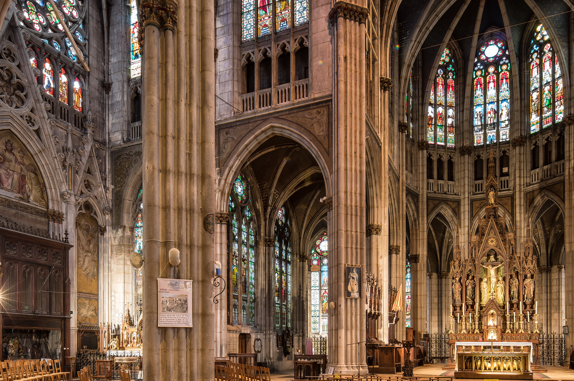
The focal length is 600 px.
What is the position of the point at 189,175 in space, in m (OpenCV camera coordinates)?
(-1.80, -0.28, 11.05)

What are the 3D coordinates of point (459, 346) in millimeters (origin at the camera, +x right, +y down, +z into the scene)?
(6593, 5991, 22828)

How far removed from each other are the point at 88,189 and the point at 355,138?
1118 cm

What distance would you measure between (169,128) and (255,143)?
493 inches

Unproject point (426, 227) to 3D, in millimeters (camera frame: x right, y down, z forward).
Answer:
(7758, 2072, 33188)

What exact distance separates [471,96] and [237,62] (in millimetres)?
17008

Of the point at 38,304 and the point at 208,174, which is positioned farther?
the point at 38,304

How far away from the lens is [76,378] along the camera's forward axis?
20.6 meters

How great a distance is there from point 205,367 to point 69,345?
41.9ft

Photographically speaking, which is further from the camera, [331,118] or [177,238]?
[331,118]

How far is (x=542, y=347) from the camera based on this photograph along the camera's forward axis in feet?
98.8

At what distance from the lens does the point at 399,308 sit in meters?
25.3

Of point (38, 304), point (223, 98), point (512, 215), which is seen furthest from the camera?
point (512, 215)

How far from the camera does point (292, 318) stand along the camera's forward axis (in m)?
32.7

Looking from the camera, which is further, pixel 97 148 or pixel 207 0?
pixel 97 148

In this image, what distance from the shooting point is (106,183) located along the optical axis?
25516mm

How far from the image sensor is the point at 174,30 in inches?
444

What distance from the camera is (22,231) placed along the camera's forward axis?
20.2 m

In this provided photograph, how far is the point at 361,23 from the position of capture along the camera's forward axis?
21312mm

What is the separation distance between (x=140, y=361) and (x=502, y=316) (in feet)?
45.9

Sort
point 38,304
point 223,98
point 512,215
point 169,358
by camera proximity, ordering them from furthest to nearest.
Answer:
point 512,215 → point 223,98 → point 38,304 → point 169,358

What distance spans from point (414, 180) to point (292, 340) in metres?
11.2

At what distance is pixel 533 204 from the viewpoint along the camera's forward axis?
31.5 metres
